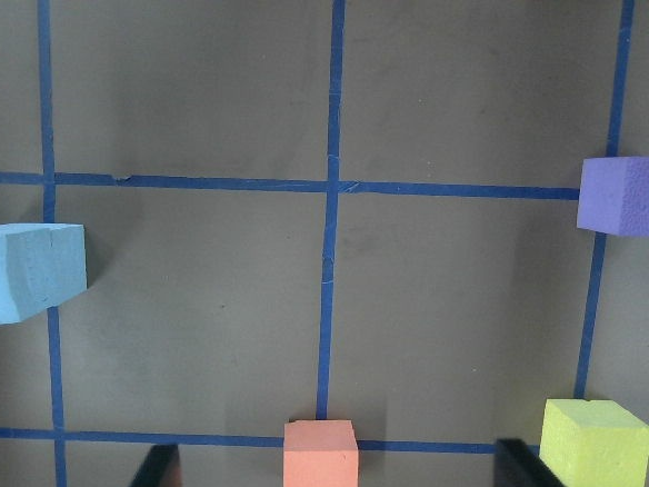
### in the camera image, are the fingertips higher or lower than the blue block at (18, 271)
lower

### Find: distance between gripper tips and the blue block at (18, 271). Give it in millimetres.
280 millimetres

